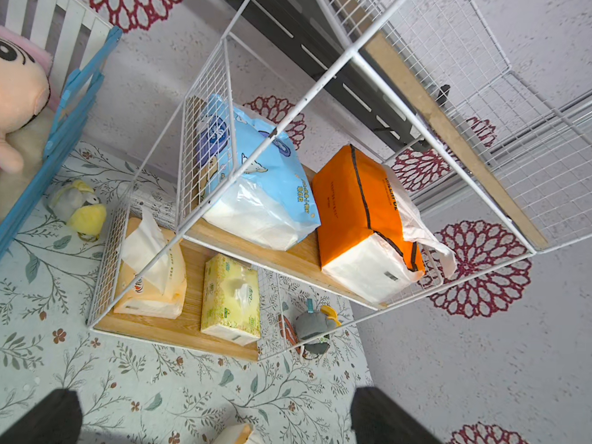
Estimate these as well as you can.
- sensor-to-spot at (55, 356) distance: 11.8 inches
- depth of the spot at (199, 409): 16.3 inches
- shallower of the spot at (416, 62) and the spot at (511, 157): the spot at (416, 62)
